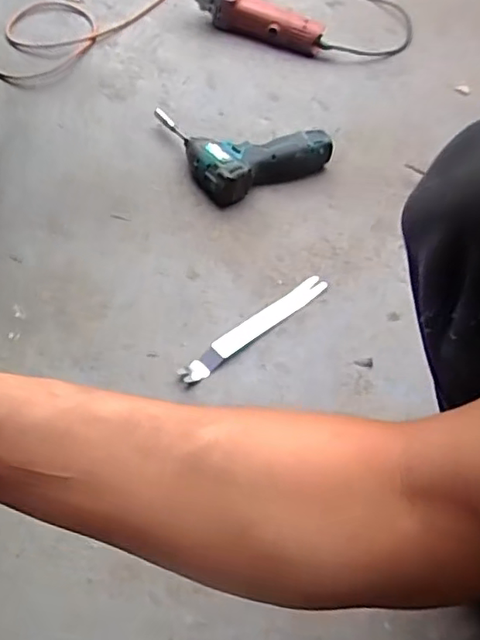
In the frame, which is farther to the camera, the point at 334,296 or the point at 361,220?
the point at 361,220

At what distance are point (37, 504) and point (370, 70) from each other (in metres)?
1.065

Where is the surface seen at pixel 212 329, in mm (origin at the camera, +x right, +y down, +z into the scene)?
(-35, 9, 728)

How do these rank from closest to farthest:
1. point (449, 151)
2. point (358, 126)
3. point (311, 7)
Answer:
point (449, 151), point (358, 126), point (311, 7)

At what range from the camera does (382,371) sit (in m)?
0.721

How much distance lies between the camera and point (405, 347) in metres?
0.743

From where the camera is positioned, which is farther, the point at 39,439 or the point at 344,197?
the point at 344,197

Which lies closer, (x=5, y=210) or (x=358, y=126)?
(x=5, y=210)

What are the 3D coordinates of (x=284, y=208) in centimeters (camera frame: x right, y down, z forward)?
(6.3, -16.4, 86.4)

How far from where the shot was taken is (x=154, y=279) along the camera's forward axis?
0.762m

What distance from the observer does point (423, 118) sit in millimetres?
1053

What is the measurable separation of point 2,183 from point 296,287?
439mm

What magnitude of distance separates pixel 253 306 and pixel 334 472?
479 millimetres

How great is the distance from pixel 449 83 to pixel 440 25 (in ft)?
0.665

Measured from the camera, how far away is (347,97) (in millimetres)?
1051

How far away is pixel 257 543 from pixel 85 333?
471mm

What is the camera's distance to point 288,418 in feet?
1.001

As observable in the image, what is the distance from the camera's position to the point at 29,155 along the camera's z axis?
33.90 inches

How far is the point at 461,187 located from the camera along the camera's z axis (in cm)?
27.9

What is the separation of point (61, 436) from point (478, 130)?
9.64 inches

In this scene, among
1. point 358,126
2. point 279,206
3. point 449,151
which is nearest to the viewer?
point 449,151

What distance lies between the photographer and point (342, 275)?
2.633 ft

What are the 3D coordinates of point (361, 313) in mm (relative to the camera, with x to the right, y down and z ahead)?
(150, -12, 772)
